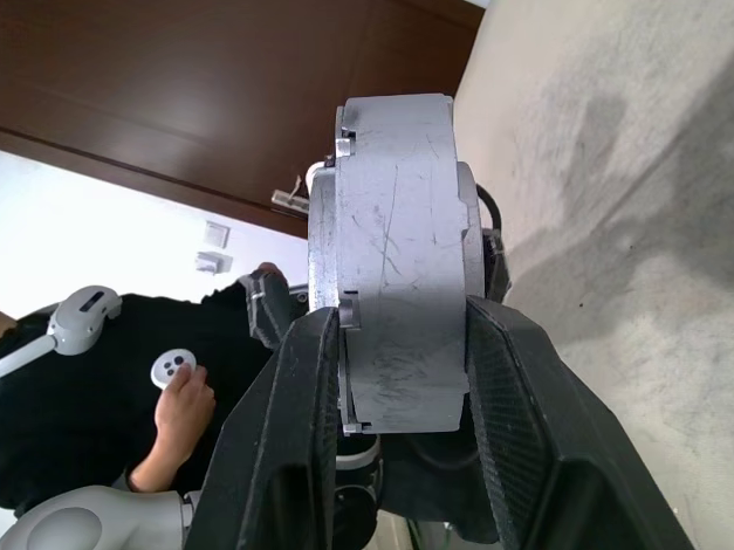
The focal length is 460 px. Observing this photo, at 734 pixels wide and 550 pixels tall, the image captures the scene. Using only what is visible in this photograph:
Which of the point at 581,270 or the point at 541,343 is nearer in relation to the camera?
the point at 541,343

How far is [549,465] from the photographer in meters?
0.061

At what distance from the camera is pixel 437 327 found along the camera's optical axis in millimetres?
98

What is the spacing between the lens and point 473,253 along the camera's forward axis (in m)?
0.108

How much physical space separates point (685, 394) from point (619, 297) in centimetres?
6.3

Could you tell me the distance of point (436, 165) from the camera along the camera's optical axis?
0.106 metres

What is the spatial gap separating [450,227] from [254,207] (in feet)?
3.912

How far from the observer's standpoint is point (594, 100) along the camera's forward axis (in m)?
0.310

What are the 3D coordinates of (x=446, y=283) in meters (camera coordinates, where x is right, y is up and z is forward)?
(0.016, -0.002, 0.097)

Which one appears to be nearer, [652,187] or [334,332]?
[334,332]

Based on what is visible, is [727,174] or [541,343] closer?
[541,343]

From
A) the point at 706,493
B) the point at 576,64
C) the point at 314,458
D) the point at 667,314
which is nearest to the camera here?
the point at 314,458

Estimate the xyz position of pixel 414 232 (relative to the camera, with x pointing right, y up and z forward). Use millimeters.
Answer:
(10, 9, 100)

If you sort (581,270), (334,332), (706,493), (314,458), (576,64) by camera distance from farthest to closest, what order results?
(576,64)
(581,270)
(706,493)
(334,332)
(314,458)

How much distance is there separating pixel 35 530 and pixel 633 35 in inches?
23.88

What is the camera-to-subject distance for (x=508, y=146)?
0.443 m

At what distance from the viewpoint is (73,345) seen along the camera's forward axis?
2.727ft

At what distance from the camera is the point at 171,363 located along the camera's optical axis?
829mm

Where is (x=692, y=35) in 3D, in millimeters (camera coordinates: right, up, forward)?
(167, 123, 240)

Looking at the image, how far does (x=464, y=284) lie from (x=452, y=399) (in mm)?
28

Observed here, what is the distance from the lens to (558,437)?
6.2 cm

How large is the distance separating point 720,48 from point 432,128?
0.199 meters

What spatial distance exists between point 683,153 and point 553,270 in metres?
0.103
